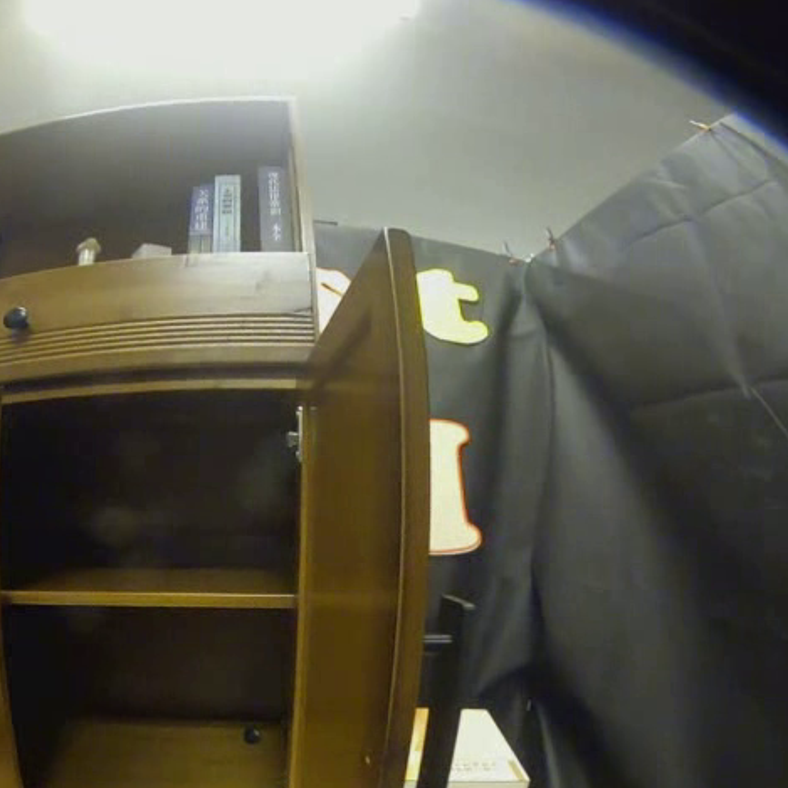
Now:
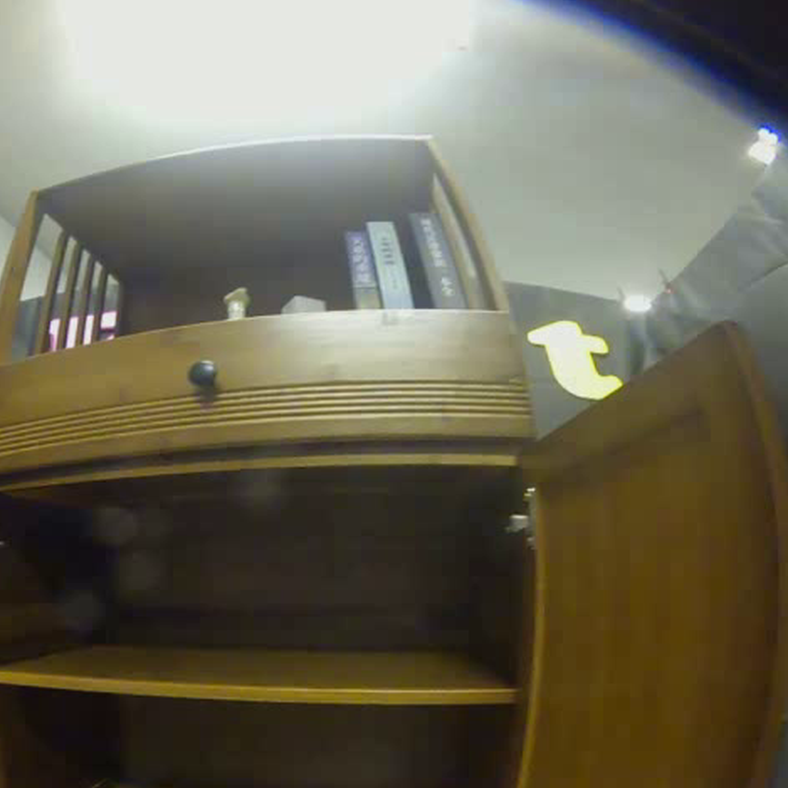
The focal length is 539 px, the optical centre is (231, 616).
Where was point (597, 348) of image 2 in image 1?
[467, 296]
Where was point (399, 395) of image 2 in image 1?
[186, 330]
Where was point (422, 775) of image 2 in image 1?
[264, 688]
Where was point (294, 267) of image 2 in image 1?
[153, 218]
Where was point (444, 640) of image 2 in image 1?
[267, 562]
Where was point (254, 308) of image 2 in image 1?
[104, 255]
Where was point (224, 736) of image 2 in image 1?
[66, 657]
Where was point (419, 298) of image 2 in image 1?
[247, 243]
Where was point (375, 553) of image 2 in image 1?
[200, 480]
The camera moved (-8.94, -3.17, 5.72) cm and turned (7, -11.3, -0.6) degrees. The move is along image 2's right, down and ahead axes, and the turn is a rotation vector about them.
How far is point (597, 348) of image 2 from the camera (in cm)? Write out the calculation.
Match in image 1: (467, 296)
Lens distortion: too large to triangulate
Estimated depth ≈ 91.6 cm
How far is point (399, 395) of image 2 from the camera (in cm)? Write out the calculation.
Match in image 1: (186, 330)
Lens distortion: too large to triangulate
Estimated depth ≈ 39.9 cm
